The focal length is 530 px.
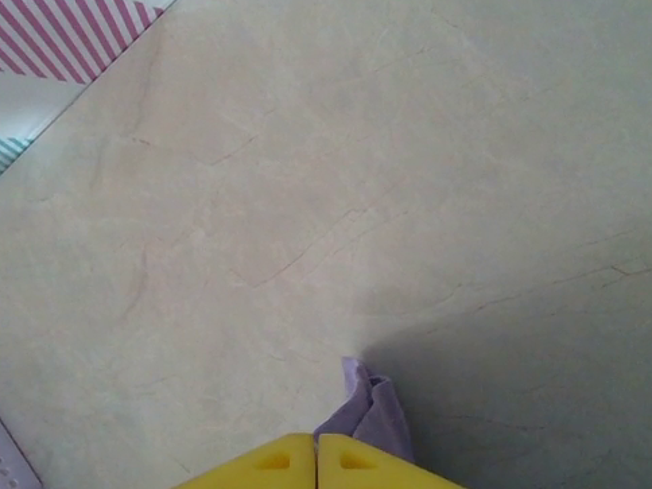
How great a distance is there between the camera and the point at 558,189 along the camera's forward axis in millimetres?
183

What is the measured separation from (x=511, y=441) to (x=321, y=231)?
0.117 meters

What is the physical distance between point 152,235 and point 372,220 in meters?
0.154

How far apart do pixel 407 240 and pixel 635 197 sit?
8.1cm

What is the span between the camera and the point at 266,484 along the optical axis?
0.071 m

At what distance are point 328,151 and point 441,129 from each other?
2.10 inches

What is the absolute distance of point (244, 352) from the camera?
282 millimetres

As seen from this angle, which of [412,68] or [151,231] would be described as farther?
[151,231]

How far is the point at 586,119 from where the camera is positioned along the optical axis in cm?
17.6

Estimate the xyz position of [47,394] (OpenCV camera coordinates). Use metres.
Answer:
(-0.233, 0.125, 0.428)

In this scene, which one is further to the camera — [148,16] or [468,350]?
[148,16]

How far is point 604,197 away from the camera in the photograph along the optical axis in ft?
0.574

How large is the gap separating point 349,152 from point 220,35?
98mm

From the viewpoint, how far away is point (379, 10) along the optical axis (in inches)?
8.45

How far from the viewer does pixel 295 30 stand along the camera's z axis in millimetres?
239

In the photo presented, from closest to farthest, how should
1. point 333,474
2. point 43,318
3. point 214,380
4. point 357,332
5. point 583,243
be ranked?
point 333,474 → point 583,243 → point 357,332 → point 214,380 → point 43,318

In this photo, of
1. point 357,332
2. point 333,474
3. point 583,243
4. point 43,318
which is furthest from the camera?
point 43,318

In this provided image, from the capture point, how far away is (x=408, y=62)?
8.26 inches

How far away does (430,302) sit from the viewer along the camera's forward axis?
21.5cm

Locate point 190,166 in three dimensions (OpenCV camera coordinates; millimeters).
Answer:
(-75, -43, 291)

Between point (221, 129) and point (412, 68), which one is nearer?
point (412, 68)

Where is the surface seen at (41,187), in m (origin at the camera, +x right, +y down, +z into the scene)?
(-0.215, -0.043, 0.392)

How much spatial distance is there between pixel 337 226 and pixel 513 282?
80mm
